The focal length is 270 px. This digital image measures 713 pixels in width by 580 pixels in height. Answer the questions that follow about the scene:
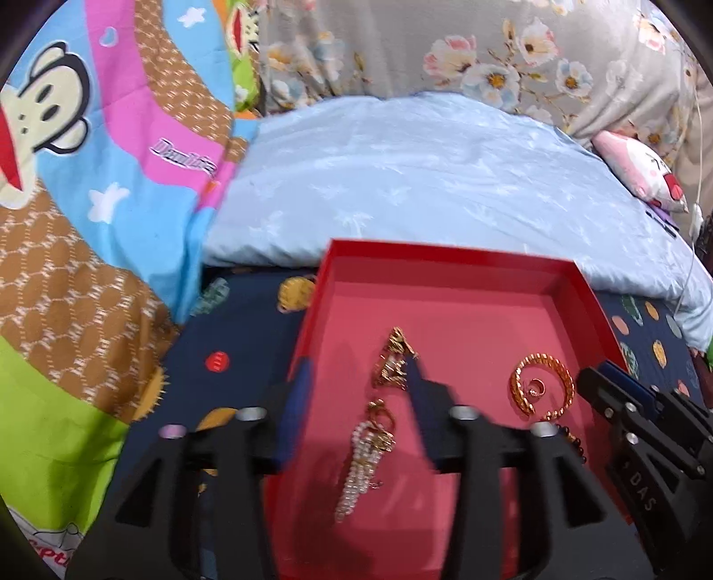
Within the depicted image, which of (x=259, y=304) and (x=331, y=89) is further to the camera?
(x=331, y=89)

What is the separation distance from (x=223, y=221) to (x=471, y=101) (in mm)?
913

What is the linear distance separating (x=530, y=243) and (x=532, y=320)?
86mm

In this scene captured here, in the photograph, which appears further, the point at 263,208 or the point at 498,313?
the point at 263,208

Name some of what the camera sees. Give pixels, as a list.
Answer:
- white pearl bracelet (361, 464)

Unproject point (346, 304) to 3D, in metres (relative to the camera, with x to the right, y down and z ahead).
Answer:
(-0.010, 0.013, 0.239)

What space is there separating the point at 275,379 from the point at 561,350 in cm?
24.8

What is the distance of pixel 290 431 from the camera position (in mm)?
77

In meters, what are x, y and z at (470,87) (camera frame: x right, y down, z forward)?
(0.394, -0.702, 0.702)

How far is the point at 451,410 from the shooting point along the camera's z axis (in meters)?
0.079

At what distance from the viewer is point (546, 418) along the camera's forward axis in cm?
15.3

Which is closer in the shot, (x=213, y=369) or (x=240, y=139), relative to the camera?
(x=213, y=369)

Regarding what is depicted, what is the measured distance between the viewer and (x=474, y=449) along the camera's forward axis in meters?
0.060

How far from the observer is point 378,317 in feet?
0.751

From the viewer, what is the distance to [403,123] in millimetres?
611

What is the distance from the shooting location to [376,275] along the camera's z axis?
247mm

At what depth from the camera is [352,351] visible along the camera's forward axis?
0.207m

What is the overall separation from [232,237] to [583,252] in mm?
400
